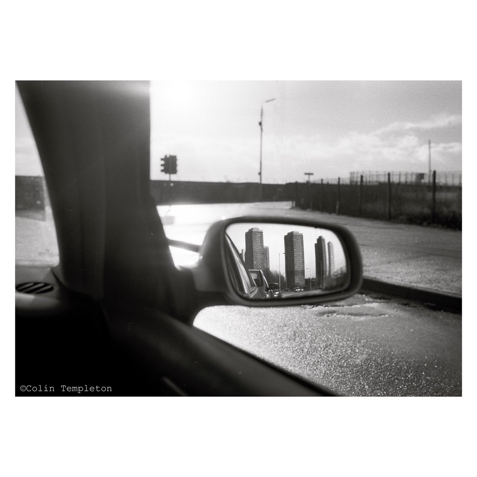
Operator: What would a ruler say the mirror housing located at 223,280 is, lengthwise?
Robot: 21.9cm
Operator: What is the true 3D distance from the mirror housing located at 223,280 to the mirror glass located at 284,260?
Robot: 12.8cm
Operator: So how far away from us is the mirror glass located at 284,260 in this picture?
Robot: 89.6cm
